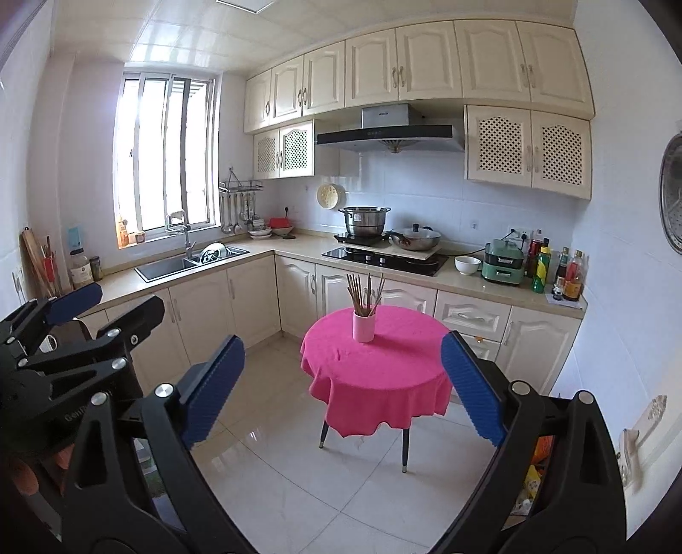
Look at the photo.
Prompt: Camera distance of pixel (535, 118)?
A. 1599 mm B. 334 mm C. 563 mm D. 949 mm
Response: D

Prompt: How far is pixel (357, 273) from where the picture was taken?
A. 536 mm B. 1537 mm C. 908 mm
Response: B

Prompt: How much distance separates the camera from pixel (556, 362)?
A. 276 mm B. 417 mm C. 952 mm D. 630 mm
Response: C

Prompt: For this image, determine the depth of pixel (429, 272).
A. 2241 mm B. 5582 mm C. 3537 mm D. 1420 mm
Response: D

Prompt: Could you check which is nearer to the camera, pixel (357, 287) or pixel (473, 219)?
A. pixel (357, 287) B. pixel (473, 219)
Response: A

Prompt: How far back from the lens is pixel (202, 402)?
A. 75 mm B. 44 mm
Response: A

